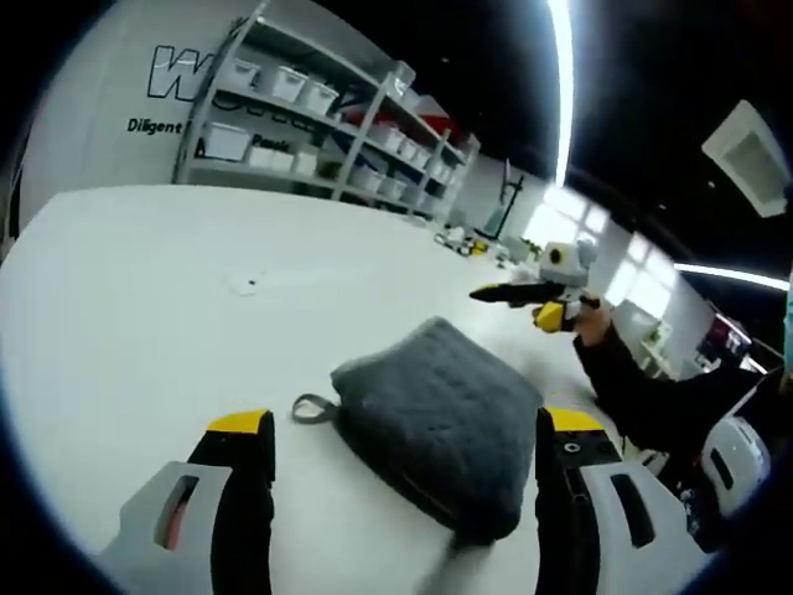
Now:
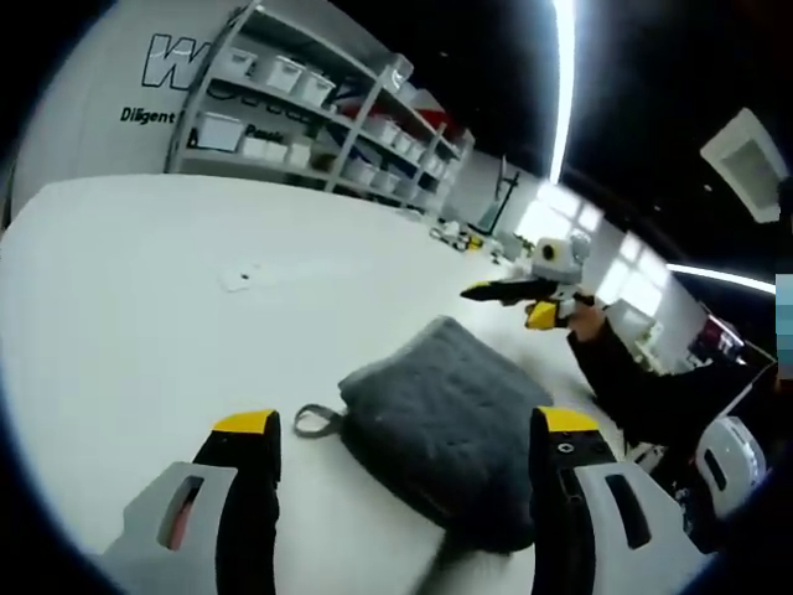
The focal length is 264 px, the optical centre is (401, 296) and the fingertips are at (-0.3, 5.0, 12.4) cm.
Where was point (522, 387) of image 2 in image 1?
[507, 382]
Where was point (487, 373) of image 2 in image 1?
[474, 369]
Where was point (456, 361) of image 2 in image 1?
[444, 357]
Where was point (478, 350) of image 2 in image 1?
[467, 347]
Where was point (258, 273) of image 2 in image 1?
[263, 279]
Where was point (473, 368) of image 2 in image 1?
[461, 364]
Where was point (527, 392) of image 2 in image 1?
[512, 386]
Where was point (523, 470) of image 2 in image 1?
[504, 459]
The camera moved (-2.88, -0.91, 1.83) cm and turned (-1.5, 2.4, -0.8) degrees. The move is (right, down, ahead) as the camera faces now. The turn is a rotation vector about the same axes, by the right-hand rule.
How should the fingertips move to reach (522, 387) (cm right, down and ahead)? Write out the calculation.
In image 1: (507, 382)
Lens distortion: too large to triangulate
Estimated depth ~ 23.0 cm
Right of the camera ~ 11.9 cm
Down from the camera ~ 9.0 cm
From the fingertips = (right, down, depth) - fingertips = (11.9, 9.0, 23.0) - (-0.3, 5.0, 12.4) = (12.2, 4.0, 10.6) cm
Between the fingers? no
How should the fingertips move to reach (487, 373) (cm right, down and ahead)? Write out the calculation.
In image 1: (474, 369)
Lens distortion: too large to triangulate
Estimated depth ~ 22.5 cm
Right of the camera ~ 7.9 cm
Down from the camera ~ 7.0 cm
From the fingertips = (right, down, depth) - fingertips = (7.9, 7.0, 22.5) - (-0.3, 5.0, 12.4) = (8.2, 2.0, 10.1) cm
Between the fingers? no
